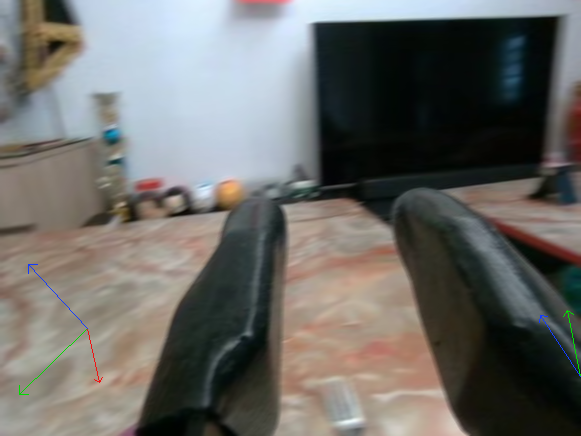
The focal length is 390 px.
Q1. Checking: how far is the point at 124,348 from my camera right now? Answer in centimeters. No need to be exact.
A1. 44 cm

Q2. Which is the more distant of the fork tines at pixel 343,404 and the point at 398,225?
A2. the fork tines at pixel 343,404

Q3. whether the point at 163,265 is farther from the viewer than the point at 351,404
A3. yep

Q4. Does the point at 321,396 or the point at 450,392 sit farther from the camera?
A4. the point at 321,396

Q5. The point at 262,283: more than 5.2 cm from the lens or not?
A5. yep

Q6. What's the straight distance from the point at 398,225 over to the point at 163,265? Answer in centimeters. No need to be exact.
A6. 63 cm

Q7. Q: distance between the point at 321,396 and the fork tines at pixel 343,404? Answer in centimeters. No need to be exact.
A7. 2 cm

